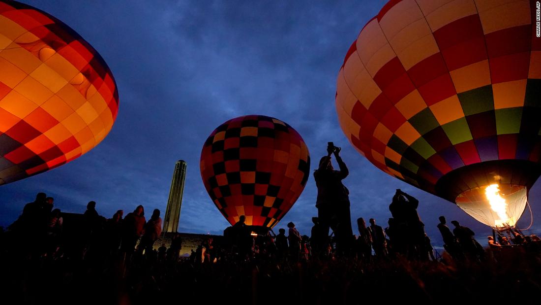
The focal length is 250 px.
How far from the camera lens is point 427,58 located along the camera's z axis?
22.2 feet

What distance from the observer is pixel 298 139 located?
13.2 metres

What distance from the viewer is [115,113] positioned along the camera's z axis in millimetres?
10688

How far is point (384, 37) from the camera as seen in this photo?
291 inches

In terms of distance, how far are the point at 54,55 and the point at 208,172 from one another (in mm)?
7134

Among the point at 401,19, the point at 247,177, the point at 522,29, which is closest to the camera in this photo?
the point at 522,29

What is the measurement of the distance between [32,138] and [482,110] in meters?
13.3

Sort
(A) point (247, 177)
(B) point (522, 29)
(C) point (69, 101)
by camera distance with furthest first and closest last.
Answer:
(A) point (247, 177) > (C) point (69, 101) > (B) point (522, 29)

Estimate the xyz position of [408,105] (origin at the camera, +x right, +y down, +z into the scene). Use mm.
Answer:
(4028, -1359, 7195)

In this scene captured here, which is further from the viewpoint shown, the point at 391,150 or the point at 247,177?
the point at 247,177

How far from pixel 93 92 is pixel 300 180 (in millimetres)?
9368

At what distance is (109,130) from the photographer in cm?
1080

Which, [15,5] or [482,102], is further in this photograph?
[15,5]

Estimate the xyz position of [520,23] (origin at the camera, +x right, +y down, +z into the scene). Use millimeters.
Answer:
(5874, -3021, 5820)

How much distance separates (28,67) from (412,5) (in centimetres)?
1132

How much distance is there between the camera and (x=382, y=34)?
7457 millimetres

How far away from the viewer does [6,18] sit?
23.4 ft

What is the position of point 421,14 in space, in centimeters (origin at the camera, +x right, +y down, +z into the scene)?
(414, -378, 677)

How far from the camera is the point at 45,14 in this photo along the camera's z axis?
8.39m

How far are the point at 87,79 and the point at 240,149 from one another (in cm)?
633

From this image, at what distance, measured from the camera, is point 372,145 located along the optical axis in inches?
344

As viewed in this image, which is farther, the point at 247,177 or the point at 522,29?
the point at 247,177

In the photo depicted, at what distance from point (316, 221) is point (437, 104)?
5.09m
